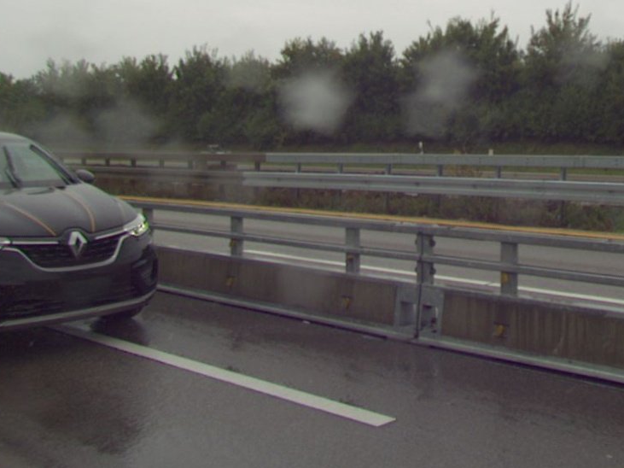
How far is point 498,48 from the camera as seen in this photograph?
45.0 m

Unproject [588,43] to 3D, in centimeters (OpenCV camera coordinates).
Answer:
(1449, -964, 4269)

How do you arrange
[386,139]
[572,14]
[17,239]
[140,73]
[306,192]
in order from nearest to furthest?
[17,239]
[306,192]
[572,14]
[386,139]
[140,73]

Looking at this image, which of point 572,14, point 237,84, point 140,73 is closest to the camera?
point 572,14

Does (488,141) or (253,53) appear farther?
(253,53)

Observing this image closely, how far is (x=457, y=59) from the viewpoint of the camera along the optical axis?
45.9 m

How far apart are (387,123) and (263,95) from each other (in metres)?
11.0

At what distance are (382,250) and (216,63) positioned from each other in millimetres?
54386

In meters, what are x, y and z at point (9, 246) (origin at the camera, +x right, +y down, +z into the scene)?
(-2.30, 0.07, 6.87)

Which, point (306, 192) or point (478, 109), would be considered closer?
point (306, 192)

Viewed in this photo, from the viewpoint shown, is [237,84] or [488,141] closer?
[488,141]

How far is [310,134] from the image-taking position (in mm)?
54836

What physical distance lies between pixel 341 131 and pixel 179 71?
62.7ft

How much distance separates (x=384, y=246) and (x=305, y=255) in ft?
3.95

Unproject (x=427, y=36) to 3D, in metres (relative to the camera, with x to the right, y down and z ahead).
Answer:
(7.03, -11.66, 50.54)

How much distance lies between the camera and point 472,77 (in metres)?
45.6

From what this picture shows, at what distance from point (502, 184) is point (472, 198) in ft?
4.65

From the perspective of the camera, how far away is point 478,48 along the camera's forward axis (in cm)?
4705

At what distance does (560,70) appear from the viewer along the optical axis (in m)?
42.3

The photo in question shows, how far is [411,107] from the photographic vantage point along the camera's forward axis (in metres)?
50.4

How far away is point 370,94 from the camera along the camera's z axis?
5135cm

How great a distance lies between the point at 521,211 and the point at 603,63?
29.0 metres

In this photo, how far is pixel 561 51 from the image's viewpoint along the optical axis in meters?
42.3
